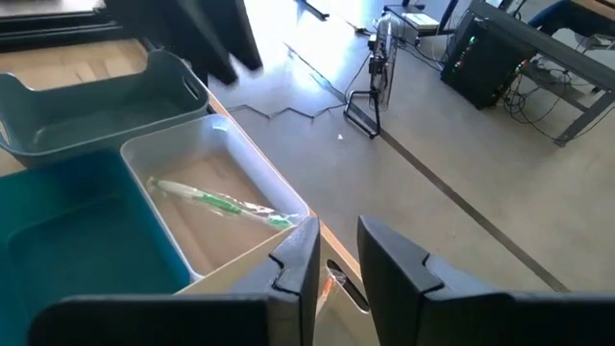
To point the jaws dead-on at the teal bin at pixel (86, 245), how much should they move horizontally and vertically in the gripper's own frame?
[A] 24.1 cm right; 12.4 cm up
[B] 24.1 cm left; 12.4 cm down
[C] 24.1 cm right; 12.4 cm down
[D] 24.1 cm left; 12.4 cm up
[B] 24.1 cm left; 12.4 cm down
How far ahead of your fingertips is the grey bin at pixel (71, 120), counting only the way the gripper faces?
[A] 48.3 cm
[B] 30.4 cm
[B] 30.4 cm
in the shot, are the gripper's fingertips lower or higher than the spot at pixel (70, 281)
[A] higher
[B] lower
[A] higher
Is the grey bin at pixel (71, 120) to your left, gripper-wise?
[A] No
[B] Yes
[B] Yes
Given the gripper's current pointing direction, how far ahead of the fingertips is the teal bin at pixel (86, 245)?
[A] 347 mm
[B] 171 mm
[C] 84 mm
[B] 171 mm
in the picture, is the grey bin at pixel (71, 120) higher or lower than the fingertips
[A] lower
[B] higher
[B] higher
